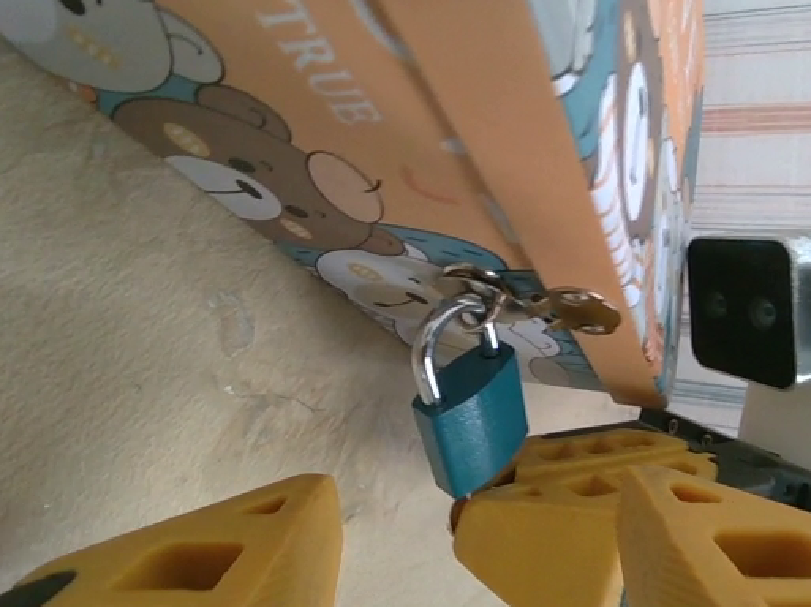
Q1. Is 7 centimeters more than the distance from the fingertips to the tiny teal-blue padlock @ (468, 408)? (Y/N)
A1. Y.

